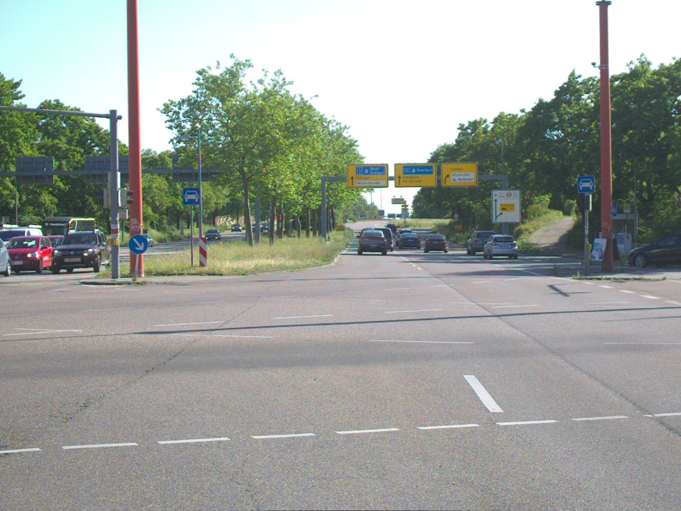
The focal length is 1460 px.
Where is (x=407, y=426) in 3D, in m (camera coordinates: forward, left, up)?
(11.75, -0.54, -1.36)

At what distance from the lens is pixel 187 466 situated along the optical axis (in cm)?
972

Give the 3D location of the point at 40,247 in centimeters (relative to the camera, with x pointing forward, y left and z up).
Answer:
(5738, 1179, 32)

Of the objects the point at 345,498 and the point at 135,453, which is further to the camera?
the point at 135,453

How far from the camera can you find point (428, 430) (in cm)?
1145

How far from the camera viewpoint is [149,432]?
11.5 metres

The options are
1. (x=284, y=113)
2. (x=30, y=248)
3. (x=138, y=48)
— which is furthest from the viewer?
(x=284, y=113)

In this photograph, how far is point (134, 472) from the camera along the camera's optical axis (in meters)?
9.67

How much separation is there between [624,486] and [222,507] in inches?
100

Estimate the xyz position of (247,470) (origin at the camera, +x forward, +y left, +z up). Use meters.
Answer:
(9.62, 0.62, -1.41)

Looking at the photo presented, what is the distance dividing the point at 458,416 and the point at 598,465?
2563mm

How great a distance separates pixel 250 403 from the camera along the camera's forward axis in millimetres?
13124

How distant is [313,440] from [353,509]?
2607 mm

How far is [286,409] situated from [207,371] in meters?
3.39

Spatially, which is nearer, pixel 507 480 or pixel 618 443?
pixel 507 480

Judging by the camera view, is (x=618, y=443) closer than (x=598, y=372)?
Yes

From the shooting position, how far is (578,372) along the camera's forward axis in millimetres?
16027

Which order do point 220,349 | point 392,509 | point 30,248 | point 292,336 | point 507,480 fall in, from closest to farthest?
point 392,509
point 507,480
point 220,349
point 292,336
point 30,248

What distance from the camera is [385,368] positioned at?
1645 centimetres

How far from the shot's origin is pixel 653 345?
1962cm

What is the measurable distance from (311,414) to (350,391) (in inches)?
70.0

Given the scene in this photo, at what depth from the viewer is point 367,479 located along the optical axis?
928 centimetres

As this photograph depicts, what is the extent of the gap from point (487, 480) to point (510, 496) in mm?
459
